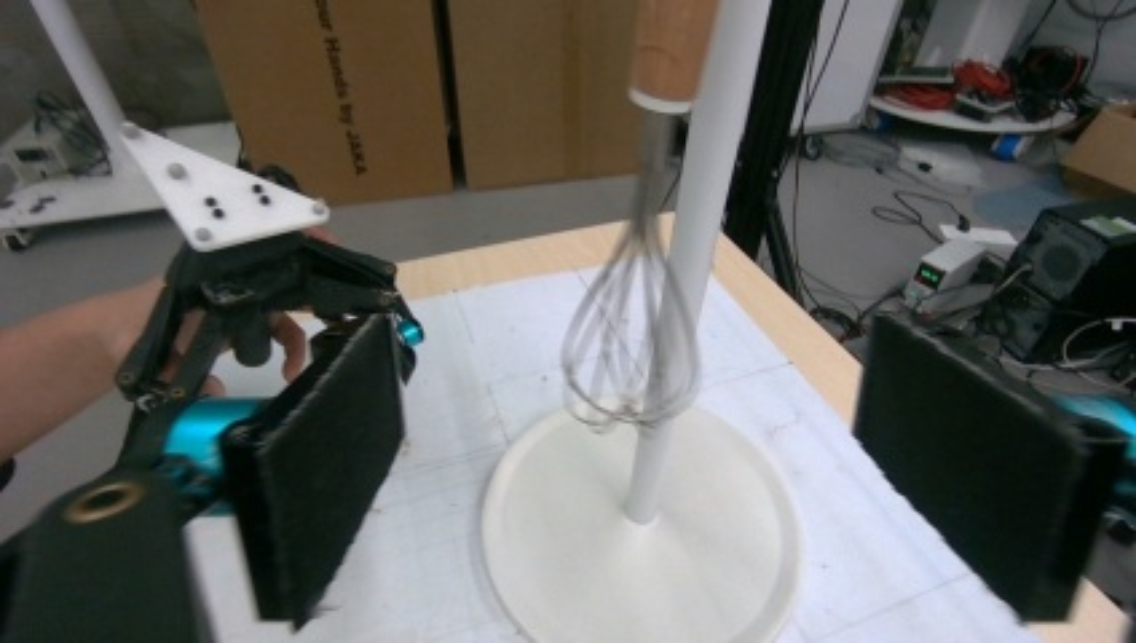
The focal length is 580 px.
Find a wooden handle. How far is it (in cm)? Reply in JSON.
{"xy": [668, 38], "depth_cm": 12.7}
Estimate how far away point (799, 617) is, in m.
0.345
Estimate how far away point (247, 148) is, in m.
1.886
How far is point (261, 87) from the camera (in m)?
1.776
